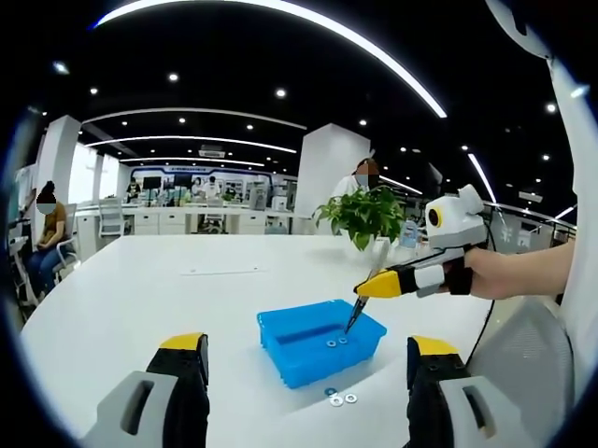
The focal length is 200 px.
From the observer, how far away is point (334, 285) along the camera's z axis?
553mm

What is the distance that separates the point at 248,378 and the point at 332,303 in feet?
0.645

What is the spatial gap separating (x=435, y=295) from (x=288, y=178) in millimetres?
5101

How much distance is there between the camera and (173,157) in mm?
4114

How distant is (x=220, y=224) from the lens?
437.1 cm

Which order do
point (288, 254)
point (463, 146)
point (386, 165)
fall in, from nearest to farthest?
point (288, 254)
point (463, 146)
point (386, 165)

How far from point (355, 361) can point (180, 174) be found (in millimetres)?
5812

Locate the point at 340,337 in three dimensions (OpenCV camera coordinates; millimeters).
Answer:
(53, 165, 315)

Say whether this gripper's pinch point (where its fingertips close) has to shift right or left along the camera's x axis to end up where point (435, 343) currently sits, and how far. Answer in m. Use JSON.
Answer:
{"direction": "right", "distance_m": 0.064}

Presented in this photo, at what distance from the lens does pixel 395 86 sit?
175.2 cm

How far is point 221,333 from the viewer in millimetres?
282

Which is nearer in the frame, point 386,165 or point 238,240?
point 238,240

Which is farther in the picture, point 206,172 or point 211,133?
point 206,172

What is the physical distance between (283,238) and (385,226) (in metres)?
0.600

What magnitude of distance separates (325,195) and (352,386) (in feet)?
9.862

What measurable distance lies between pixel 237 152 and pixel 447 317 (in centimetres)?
547.2

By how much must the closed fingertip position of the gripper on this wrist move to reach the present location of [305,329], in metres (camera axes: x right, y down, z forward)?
(-0.013, 0.092, 0.202)

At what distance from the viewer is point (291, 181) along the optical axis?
16.757ft

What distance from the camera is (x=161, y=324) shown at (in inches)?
9.97

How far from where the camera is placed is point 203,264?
568 mm

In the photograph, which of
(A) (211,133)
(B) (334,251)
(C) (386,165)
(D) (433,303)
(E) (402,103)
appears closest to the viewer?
(D) (433,303)

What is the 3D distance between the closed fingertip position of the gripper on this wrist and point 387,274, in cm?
11.3

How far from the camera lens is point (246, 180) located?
4883 mm

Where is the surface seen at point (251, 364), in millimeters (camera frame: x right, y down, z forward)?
(-83, 171, 230)

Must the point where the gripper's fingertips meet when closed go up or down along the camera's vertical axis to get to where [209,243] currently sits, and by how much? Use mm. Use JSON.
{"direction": "up", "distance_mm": 59}

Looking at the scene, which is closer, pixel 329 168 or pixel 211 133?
pixel 329 168

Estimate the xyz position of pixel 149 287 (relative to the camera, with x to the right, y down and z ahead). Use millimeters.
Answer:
(-390, 109, 352)
